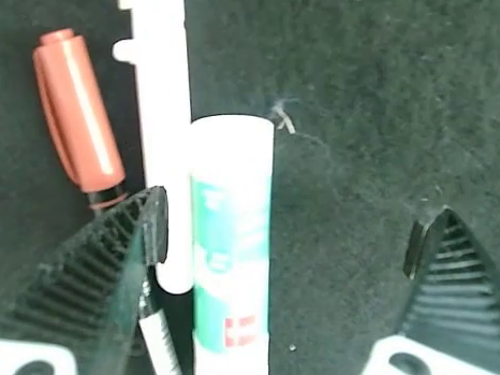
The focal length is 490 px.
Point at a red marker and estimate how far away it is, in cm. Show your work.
Pixel: (77, 120)
Edges: (48, 131), (107, 112)
Apparent span = sqrt((107 - 48)^2 + (131 - 112)^2) = 62 px
True span: about 2.0 cm
Distance = focal length * true span / apparent span = 490 * 2.0 / 62 = 15.8 cm
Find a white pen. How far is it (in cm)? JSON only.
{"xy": [157, 58], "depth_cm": 13.3}
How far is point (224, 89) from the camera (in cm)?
14.9
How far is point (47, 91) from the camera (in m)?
0.147
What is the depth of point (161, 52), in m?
0.132
